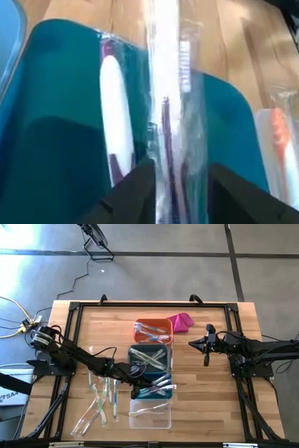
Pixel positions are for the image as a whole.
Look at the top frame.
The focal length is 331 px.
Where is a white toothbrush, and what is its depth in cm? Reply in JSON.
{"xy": [114, 110], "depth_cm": 16.1}
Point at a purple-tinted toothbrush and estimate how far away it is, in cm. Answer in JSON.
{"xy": [173, 69], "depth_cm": 10.0}
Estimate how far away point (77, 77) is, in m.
0.193
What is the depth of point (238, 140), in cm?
18.8
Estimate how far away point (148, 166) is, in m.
0.098
